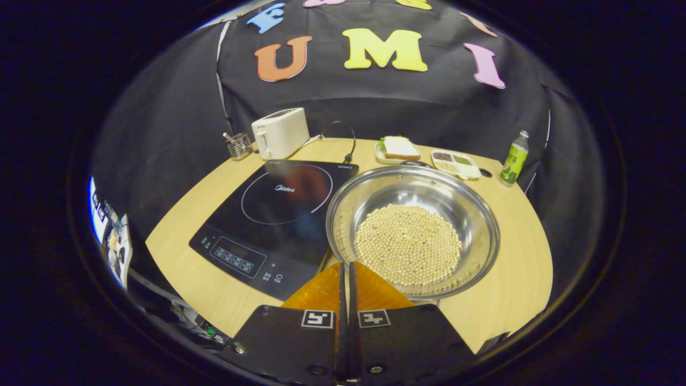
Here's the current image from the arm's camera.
How far does the wide round stainless steel pot located at (412,230) lie from the point of view of this shot (centimetres)? Round it.
27 centimeters.
Compared with the spot at (217,119), is the spot at (328,298) closer to the camera? Reply YES or NO.
YES.
Can you tell me whether the spot at (397,103) or the spot at (259,265) is closer to the camera?
The spot at (259,265).
